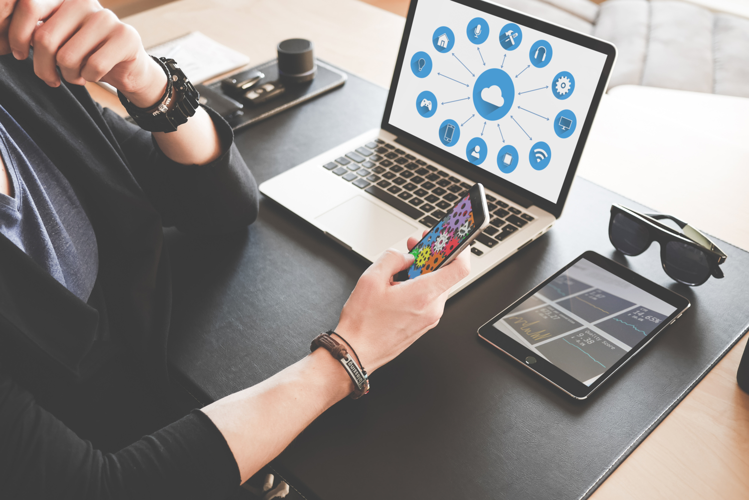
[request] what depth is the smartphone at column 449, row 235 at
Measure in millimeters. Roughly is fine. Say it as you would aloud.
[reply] Six hundred eighty-seven millimetres
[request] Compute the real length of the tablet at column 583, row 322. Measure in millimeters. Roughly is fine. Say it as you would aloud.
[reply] One hundred ninety-nine millimetres
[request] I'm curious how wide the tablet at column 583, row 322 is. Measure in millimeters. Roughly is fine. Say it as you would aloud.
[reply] One hundred twenty-three millimetres
